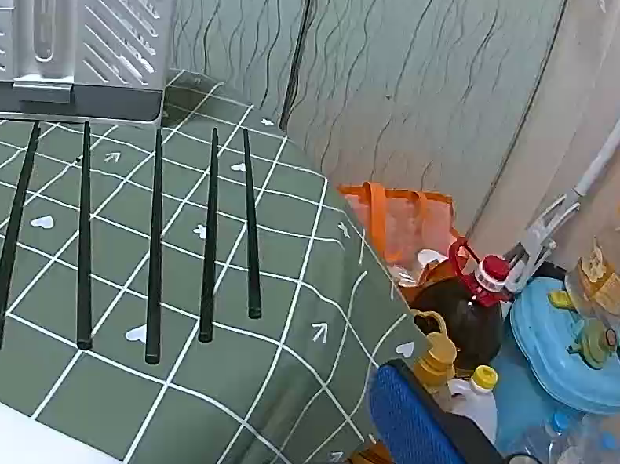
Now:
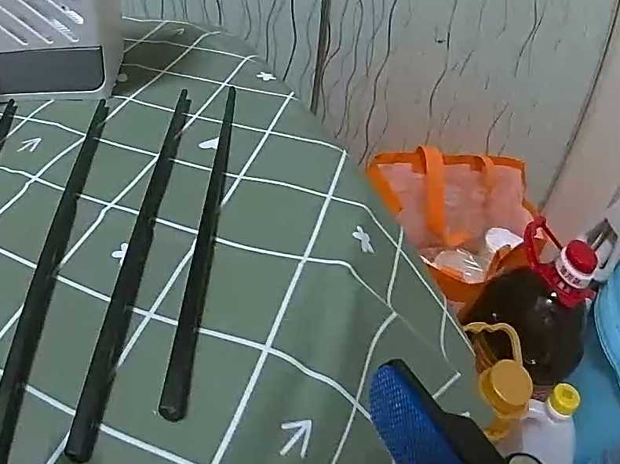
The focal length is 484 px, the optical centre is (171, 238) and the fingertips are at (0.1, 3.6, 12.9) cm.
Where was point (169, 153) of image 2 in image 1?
[214, 171]
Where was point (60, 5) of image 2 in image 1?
[138, 56]
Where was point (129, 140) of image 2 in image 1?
[184, 161]
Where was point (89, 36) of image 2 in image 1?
[155, 82]
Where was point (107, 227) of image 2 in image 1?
[186, 215]
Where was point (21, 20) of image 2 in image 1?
[106, 63]
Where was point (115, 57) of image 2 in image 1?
[162, 98]
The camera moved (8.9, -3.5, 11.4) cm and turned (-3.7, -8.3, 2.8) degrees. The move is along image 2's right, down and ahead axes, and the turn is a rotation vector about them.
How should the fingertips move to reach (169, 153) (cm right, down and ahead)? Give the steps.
Match in image 1: (214, 171)
Lens distortion: small
Without the rotation = (214, 171) rotated by (3.7, 8.3, -2.8) degrees = (283, 133)
Shift in x = 283 - 169 = 114 px
Pixels from centre = 283 - 171 = 112 px
Depth = (focal length × move right - pixels from centre × move ahead) / shift = (484 × 8.9 - 112 × 11.4) / 114 = (4307.6 - 1276.8) / 114 = 3030.8 / 114 = 26.6 cm
Right of the camera = (x - centre x) × depth / focal length = (169 - 171) × 26.6 / 484 = -0.1 cm
Down from the camera = (y - centre y) × depth / focal length = (153 - 238) × 26.6 / 484 = -4.7 cm
From the fingertips = (right, down, depth) - fingertips = (-0.1, -4.7, 26.6) - (0.1, 3.6, 12.9) = (-0.2, -8.3, 13.7) cm
Between the fingers? no
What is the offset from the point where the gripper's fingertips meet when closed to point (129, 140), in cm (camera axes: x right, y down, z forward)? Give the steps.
Match in image 1: (184, 161)
Lens distortion: small
Without the rotation = (184, 161) rotated by (3.7, 8.3, -2.8) degrees = (251, 125)
Shift in x = 251 - 129 = 122 px
Pixels from centre = 251 - 171 = 80 px
Depth = (focal length × move right - pixels from centre × move ahead) / shift = (484 × 8.9 - 80 × 11.4) / 122 = (4307.6 - 912) / 122 = 3395.6 / 122 = 27.8 cm
Right of the camera ≈ -2.4 cm
Down from the camera ≈ -5.8 cm
From the fingertips = (right, down, depth) - fingertips = (-2.4, -5.8, 27.8) - (0.1, 3.6, 12.9) = (-2.5, -9.4, 14.9) cm
Between the fingers? no
